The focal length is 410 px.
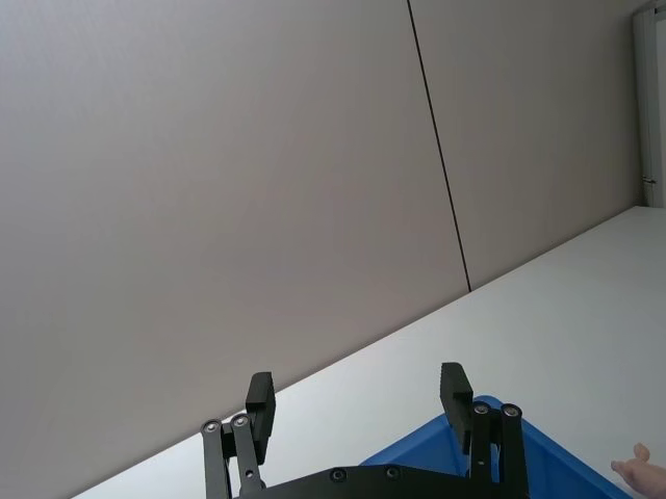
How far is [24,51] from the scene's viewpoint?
1.320ft

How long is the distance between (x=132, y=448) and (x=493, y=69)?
72.8 cm

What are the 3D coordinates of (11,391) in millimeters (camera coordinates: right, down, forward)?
(-350, 161, 440)

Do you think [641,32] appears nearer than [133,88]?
No

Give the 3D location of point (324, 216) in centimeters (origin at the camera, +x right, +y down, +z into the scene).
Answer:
(-1.4, -3.6, 55.6)

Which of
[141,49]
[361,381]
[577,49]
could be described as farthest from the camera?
[577,49]

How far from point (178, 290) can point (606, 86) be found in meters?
0.787

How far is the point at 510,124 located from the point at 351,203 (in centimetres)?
30.6

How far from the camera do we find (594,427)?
38.9 centimetres

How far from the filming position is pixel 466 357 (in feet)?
1.755

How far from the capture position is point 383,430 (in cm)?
45.6

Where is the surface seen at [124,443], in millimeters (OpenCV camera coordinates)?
(-258, 245, 498)

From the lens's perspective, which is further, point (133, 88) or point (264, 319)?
point (264, 319)

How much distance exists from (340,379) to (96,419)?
30.1 centimetres

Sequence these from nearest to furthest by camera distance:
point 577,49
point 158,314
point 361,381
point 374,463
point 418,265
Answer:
point 374,463
point 158,314
point 361,381
point 418,265
point 577,49

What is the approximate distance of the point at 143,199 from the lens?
1.527 feet

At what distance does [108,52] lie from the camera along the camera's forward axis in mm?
430

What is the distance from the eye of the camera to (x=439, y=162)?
2.015 ft

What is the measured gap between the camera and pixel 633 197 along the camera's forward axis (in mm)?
808

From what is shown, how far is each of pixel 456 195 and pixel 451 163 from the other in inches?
2.00

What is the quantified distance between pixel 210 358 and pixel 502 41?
62.4cm

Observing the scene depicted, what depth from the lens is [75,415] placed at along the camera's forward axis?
47.0 cm
